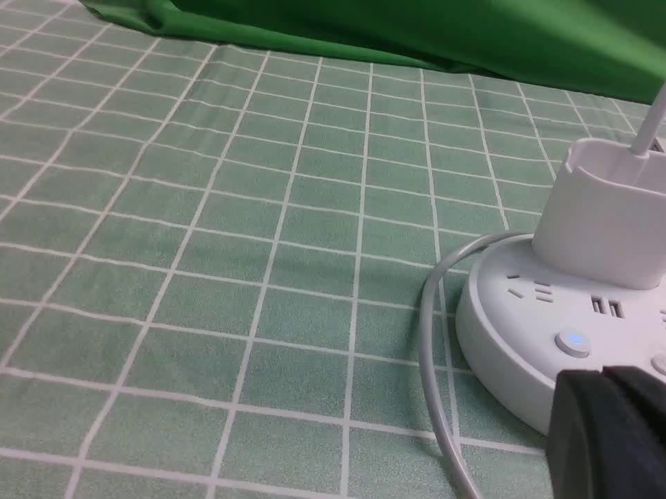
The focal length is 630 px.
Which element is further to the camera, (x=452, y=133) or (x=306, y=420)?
(x=452, y=133)

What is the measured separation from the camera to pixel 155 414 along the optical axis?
266mm

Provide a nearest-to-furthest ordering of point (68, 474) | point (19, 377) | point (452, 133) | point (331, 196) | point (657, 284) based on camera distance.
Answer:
point (68, 474) < point (19, 377) < point (657, 284) < point (331, 196) < point (452, 133)

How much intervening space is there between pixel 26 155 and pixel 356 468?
29.6cm

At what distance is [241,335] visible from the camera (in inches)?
12.04

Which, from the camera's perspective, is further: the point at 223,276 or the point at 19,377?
the point at 223,276

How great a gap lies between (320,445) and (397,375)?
0.179 feet

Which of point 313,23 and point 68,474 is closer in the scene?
point 68,474

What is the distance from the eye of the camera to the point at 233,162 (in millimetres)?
433

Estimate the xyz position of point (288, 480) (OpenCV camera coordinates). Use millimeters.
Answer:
(-17, 91, 247)

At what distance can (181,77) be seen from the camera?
1.742ft

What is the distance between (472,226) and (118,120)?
261mm

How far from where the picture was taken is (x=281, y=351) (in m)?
0.30

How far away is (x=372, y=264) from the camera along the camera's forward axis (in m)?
0.36

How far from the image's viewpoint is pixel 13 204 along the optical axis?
1.207ft

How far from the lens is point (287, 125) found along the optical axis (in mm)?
488

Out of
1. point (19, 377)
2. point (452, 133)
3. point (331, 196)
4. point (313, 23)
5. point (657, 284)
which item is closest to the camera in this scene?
point (19, 377)

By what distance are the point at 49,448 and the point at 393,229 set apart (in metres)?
0.23

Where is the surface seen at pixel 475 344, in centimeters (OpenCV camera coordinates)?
(6.7, 4.5, 29.3)

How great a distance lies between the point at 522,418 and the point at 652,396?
18.3 centimetres

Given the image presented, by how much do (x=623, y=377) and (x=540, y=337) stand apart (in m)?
0.18

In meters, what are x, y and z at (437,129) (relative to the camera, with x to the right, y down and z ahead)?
(0.086, -0.100, 0.516)

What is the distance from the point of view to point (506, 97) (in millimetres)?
588
